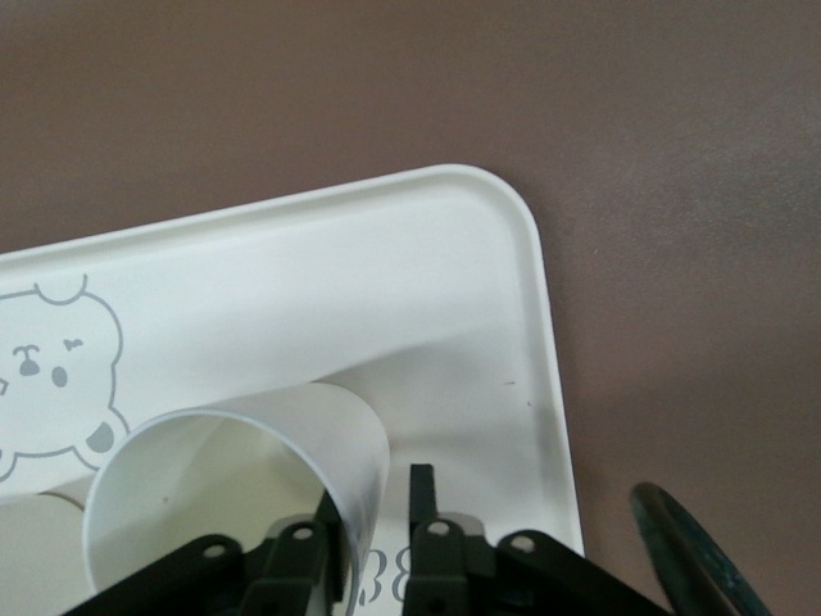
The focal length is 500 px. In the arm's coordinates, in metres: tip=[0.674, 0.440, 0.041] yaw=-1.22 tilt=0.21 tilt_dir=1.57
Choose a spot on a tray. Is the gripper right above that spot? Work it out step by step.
Tray: at (394, 289)
Going straight down, the gripper lands at: (380, 490)
Error right in the image ≈ -0.003 m
Error up in the image ≈ 0.066 m
Image right, in the arm's axes = (cos(yaw), sin(yaw)) = (cos(-1.22), sin(-1.22)) = (0.344, -0.939)
Image up, in the arm's axes = (-sin(yaw), cos(yaw)) = (0.939, 0.344)
Move = error right × image right + error up × image up = -0.003 × (0.344, -0.939) + 0.066 × (0.939, 0.344) = (0.061, 0.026) m
New position = tip + move = (0.674, 0.440) + (0.061, 0.026) = (0.735, 0.466) m
Length of the move = √(0.061² + 0.026²) = 0.066 m
Lined up (within 0.02 m)? 0.066 ≥ 0.02, so no
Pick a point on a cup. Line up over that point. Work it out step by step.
Cup: at (228, 467)
Going straight down, the gripper lands at: (380, 490)
Error right in the image ≈ -0.063 m
Error up in the image ≈ 0.000 m
Image right, in the arm's axes = (cos(yaw), sin(yaw)) = (cos(-1.22), sin(-1.22)) = (0.344, -0.939)
Image up, in the arm's axes = (-sin(yaw), cos(yaw)) = (0.939, 0.344)
Move = error right × image right + error up × image up = -0.063 × (0.344, -0.939) + 0.000 × (0.939, 0.344) = (-0.022, 0.059) m
New position = tip + move = (0.674, 0.440) + (-0.022, 0.059) = (0.652, 0.499) m
Length of the move = √((-0.022)² + 0.059²) = 0.063 m
Lined up before moving (within 0.02 m)? 0.063 ≥ 0.02, so no
